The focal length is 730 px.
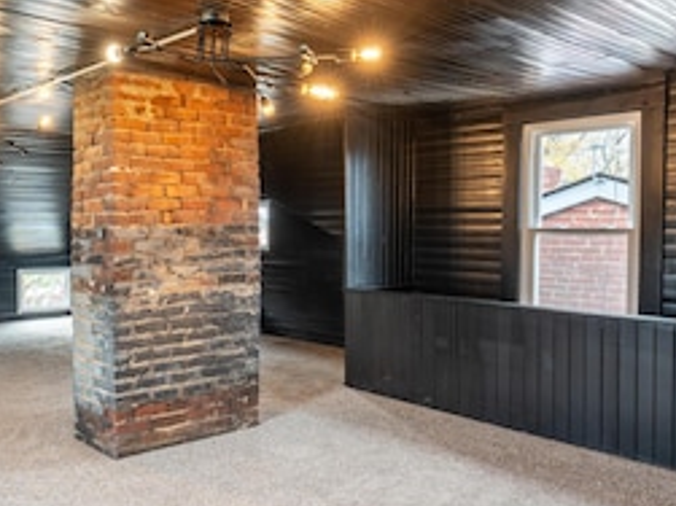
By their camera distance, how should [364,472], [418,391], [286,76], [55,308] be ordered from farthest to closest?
[55,308], [418,391], [286,76], [364,472]

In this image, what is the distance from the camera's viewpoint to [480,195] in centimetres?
561

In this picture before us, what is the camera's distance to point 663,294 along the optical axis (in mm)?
4876

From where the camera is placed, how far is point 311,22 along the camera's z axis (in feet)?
10.4

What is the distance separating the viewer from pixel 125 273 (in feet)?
12.0

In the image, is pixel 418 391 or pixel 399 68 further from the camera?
pixel 418 391

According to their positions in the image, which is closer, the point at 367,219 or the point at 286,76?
the point at 286,76

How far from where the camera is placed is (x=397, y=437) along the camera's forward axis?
4317 millimetres

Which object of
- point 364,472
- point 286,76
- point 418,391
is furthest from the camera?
point 418,391

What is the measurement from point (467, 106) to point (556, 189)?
91 cm

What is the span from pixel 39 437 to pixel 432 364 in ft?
8.47

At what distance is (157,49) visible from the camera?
3396mm

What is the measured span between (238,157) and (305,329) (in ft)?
12.5

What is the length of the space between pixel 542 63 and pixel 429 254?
2.07 metres

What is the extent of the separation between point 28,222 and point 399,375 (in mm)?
5010

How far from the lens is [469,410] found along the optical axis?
487cm

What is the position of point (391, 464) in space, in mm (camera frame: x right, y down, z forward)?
(231, 1070, 3827)

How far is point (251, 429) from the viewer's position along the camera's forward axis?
4258mm

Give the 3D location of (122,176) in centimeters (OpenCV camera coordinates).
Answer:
(-113, -40, 362)

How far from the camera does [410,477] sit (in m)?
3.65

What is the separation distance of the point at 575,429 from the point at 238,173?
2.37m

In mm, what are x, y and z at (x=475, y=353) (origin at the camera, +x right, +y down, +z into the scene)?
(802, 633, 4857)

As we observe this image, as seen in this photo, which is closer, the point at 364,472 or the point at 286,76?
the point at 364,472
